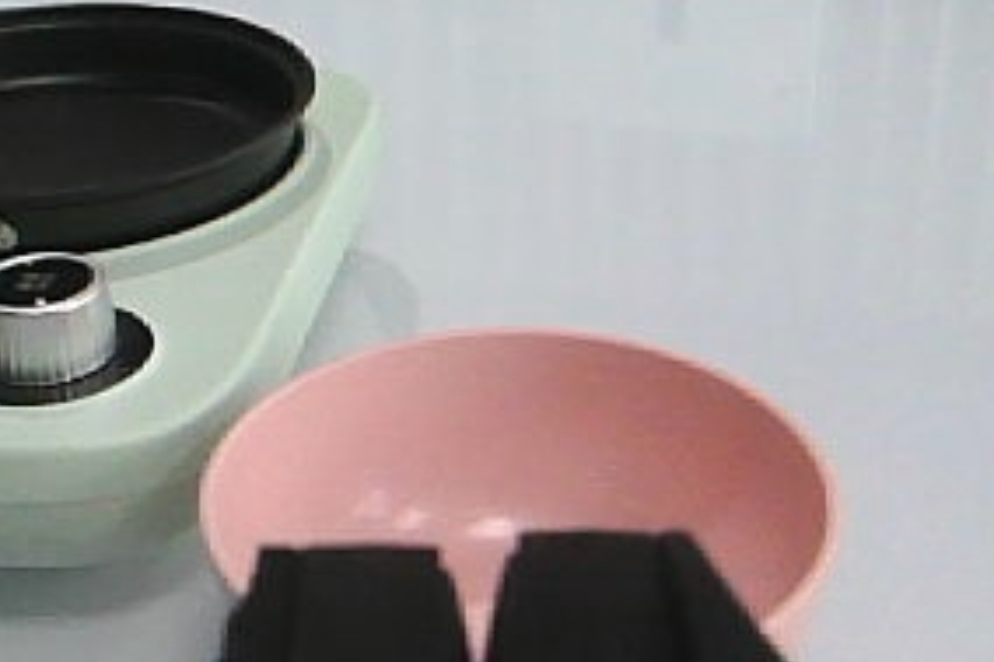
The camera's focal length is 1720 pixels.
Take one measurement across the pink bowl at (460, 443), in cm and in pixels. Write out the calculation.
Physical size ≈ 13.1 cm
Edge pixels: (201, 490), (831, 490)
Apparent size = 831 - 201 = 630 px
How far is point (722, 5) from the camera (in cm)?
85.1
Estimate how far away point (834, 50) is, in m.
0.78
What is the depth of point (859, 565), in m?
0.43
